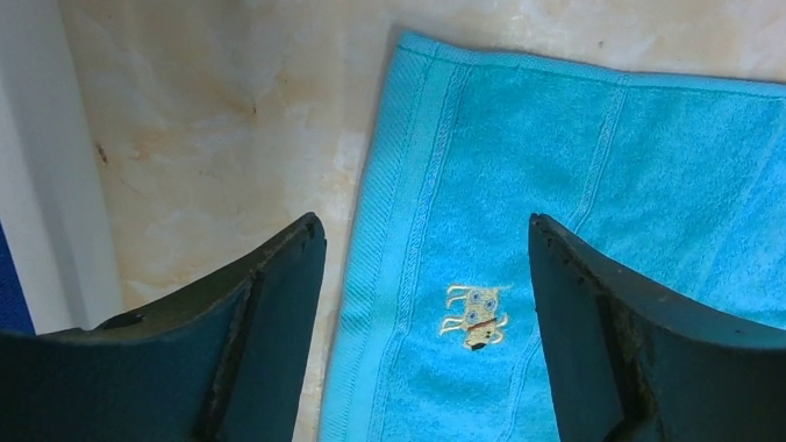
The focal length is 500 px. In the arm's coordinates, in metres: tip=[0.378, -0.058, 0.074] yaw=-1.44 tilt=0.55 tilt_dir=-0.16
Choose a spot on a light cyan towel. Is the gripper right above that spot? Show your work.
Light cyan towel: pixel (730, 183)
Spot straight below the gripper: (399, 160)
Error right in the image ≈ 0.164 m
Error up in the image ≈ -0.023 m
Image right, in the arm's axes = (cos(yaw), sin(yaw)) = (cos(-1.44), sin(-1.44)) = (0.130, -0.991)
Image up, in the arm's axes = (-sin(yaw), cos(yaw)) = (0.991, 0.130)
Move = error right * image right + error up * image up = 0.164 * (0.130, -0.991) + (-0.023) * (0.991, 0.130) = (-0.001, -0.166) m
Goal = tip + move = (0.378, -0.058) + (-0.001, -0.166) = (0.377, -0.224) m
Distance to move = sqrt((-0.001)^2 + (-0.166)^2) = 0.166 m
Lined up (within 0.02 m)? 0.166 >= 0.02, so no
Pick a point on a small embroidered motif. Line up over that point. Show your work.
Small embroidered motif: pixel (477, 322)
Spot straight below the gripper: (399, 160)
Error right in the image ≈ 0.039 m
Error up in the image ≈ -0.090 m
Image right, in the arm's axes = (cos(yaw), sin(yaw)) = (cos(-1.44), sin(-1.44)) = (0.130, -0.991)
Image up, in the arm's axes = (-sin(yaw), cos(yaw)) = (0.991, 0.130)
Move = error right * image right + error up * image up = 0.039 * (0.130, -0.991) + (-0.090) * (0.991, 0.130) = (-0.084, -0.050) m
Goal = tip + move = (0.378, -0.058) + (-0.084, -0.050) = (0.294, -0.108) m
Distance to move = sqrt((-0.084)^2 + (-0.050)^2) = 0.098 m
Lined up before the move (within 0.02 m)? 0.098 >= 0.02, so no
